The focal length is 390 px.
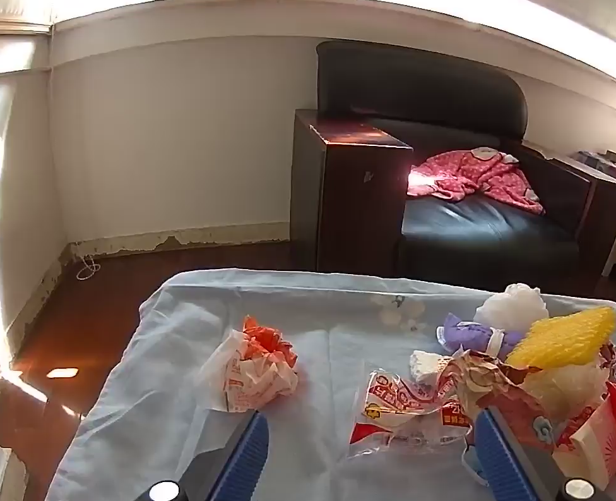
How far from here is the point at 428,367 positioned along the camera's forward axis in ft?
0.842

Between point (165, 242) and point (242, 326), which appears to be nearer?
point (242, 326)

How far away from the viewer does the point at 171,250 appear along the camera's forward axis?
147.8 centimetres

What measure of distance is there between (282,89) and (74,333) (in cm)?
101.3

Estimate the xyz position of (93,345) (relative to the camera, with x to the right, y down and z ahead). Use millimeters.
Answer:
(-617, 234, 957)

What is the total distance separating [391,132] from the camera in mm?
1166

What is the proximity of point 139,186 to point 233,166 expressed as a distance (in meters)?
0.366

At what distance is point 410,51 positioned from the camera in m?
1.196

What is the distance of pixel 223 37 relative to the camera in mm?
1145

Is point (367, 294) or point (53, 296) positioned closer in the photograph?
point (367, 294)

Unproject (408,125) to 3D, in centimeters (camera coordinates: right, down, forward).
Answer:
(30.4, -41.0, 118.1)

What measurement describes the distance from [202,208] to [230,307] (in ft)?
3.905

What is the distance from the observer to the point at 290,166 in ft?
4.639

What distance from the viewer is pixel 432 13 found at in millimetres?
1144

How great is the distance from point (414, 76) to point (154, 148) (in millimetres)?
913

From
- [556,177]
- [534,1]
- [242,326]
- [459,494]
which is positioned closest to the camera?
[459,494]

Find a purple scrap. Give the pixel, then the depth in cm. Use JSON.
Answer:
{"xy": [466, 331], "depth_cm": 27.5}

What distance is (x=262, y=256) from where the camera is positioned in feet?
4.709
